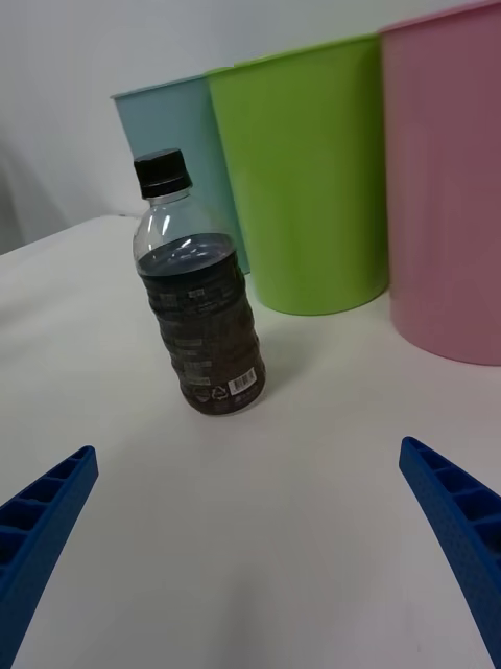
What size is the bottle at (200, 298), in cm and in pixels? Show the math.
Physical size ≈ 18.0 cm
Edge pixels: (148, 155), (240, 407)
Size in pixels = sqrt((240 - 148)^2 + (407 - 155)^2) = 268 px
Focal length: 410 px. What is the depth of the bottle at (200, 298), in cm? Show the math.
Depth = focal length * physical size / size in pixels = 410 * 18.0 / 268 = 27.5 cm
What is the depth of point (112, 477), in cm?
28.1
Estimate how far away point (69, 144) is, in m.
0.90
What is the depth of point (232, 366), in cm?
28.8
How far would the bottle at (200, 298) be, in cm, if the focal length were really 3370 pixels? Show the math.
Depth = focal length * physical size / size in pixels = 3370 * 18.0 / 268 = 226.3 cm
